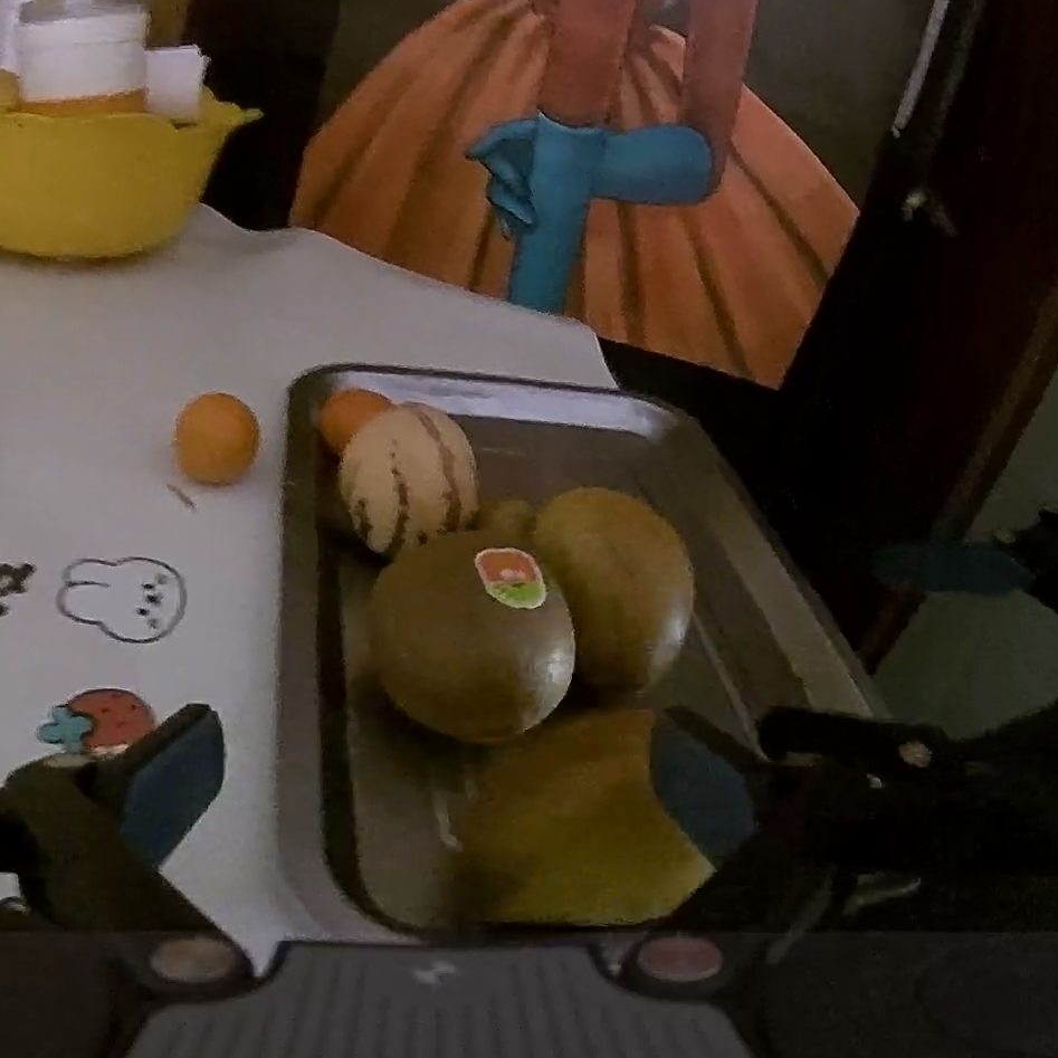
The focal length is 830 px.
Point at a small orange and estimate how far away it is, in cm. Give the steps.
Position in the image: (215, 431)
Edges: (216, 393), (216, 485)
Size in pixels = 485 - 393 = 92 px
Actual size: about 3.4 cm
Distance = focal length * actual size / size in pixels = 830 * 3.4 / 92 = 30.7 cm
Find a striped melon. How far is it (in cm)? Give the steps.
Position in the image: (407, 482)
Edges: (344, 501), (472, 451)
Size in pixels = sqrt((472 - 344)^2 + (501 - 451)^2) = 137 px
Actual size: about 4.8 cm
Distance = focal length * actual size / size in pixels = 830 * 4.8 / 137 = 29.1 cm
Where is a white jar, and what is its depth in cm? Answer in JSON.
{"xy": [78, 53], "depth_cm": 38.8}
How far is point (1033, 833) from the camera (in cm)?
6.6
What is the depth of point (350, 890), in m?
0.177
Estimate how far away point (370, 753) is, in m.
0.221
